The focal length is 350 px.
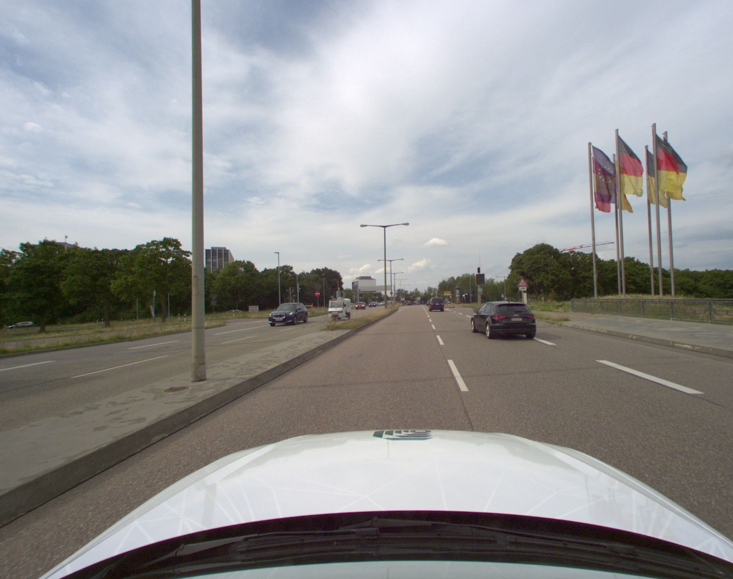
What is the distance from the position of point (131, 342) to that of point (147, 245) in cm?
3140

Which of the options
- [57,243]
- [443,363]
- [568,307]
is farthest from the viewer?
[57,243]

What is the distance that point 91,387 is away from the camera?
735cm

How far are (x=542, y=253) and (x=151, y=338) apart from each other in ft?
214

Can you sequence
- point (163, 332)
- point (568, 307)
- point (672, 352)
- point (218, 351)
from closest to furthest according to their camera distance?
point (672, 352) < point (218, 351) < point (163, 332) < point (568, 307)

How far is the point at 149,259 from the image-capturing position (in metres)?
43.3

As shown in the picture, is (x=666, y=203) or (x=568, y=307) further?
(x=666, y=203)

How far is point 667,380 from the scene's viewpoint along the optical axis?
5.87 metres

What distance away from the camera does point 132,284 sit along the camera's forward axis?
4449 cm

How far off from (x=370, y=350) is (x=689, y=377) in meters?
7.42

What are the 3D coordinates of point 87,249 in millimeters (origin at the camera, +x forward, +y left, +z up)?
(51249, 36846, 5172)

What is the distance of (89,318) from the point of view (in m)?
79.9

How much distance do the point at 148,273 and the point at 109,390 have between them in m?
41.0

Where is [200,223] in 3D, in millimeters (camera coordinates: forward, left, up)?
(6171, 2699, 1075)

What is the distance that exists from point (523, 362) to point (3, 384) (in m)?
11.6

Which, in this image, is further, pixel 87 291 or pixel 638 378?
pixel 87 291

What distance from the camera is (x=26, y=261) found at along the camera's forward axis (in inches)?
2028

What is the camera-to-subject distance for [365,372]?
24.0 feet

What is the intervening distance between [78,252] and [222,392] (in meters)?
65.4

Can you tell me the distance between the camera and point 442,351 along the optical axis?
33.0 feet

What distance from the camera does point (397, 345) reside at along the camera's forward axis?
37.3 feet

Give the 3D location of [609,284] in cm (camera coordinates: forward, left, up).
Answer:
(7421, -5430, 99)

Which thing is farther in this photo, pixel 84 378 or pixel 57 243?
pixel 57 243
